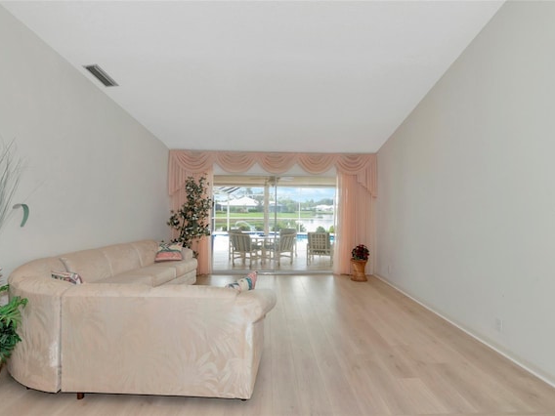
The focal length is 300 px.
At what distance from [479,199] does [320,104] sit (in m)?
2.53

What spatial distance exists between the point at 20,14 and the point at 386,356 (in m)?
4.48

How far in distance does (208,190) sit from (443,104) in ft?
14.5

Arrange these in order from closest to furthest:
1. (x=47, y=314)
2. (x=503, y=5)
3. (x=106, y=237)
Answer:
1. (x=47, y=314)
2. (x=503, y=5)
3. (x=106, y=237)

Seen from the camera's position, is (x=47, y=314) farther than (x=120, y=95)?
No

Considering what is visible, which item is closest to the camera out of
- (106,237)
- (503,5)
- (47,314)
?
(47,314)

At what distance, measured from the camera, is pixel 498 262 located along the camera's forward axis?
295 centimetres

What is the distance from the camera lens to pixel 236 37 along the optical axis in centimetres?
316

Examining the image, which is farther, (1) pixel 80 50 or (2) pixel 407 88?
(2) pixel 407 88

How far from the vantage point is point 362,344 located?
3.00 m

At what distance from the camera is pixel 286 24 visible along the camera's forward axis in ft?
9.82

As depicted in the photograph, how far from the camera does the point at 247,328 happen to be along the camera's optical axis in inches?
78.5

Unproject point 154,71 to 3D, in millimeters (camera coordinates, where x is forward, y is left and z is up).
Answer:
(3705, 1519, 1688)

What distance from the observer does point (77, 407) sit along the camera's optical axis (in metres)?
2.00

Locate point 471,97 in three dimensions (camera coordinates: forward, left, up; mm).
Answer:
(3362, -2189, 1251)

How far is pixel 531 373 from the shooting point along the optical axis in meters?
2.49

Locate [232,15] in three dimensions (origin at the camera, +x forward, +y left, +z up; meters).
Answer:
(2.87, 0.44, 1.85)

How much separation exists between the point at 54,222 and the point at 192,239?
9.10 feet

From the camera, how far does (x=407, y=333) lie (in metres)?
3.28

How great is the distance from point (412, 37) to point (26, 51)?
3.82 m

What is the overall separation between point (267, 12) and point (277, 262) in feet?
16.1

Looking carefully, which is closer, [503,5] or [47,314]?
[47,314]

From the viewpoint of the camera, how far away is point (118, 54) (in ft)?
10.9
